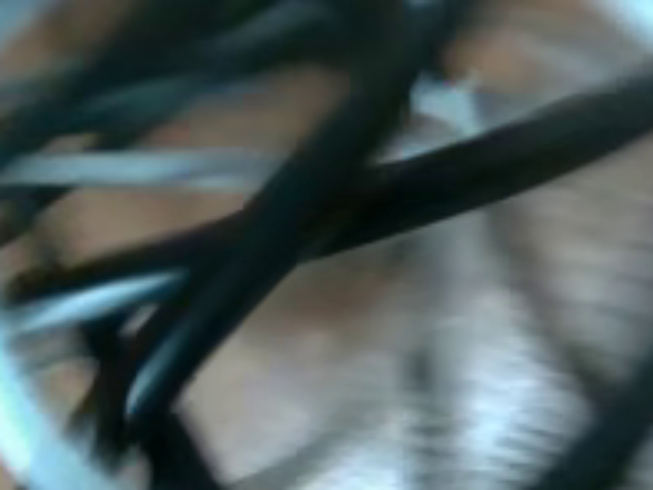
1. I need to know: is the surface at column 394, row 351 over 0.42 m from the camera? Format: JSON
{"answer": false}
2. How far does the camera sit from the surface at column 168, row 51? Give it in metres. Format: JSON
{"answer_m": 0.193}
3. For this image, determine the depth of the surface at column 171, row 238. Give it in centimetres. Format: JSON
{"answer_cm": 19.7}
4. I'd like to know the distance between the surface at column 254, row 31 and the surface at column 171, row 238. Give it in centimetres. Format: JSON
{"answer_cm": 4.0}
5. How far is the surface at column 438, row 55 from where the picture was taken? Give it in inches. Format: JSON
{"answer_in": 6.7}
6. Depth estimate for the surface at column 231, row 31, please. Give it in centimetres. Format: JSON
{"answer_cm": 18.7}
